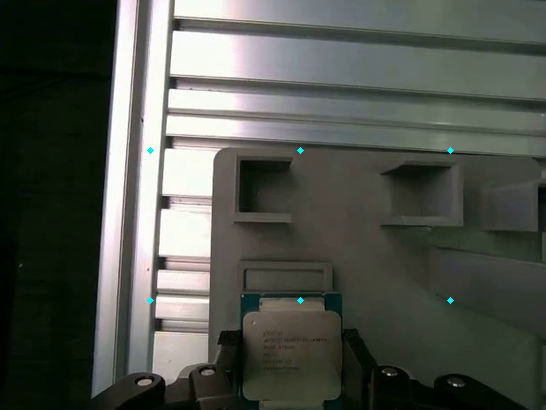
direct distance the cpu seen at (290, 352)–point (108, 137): 177 mm
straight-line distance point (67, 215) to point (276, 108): 1017 mm
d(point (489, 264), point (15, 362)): 1287 mm
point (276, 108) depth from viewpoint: 235 mm
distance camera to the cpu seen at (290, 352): 148 mm
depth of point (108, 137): 228 mm
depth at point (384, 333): 225 mm
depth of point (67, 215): 1037 mm
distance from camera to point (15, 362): 1014 mm
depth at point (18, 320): 1017 mm
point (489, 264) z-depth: 171 mm
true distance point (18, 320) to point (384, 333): 1173 mm
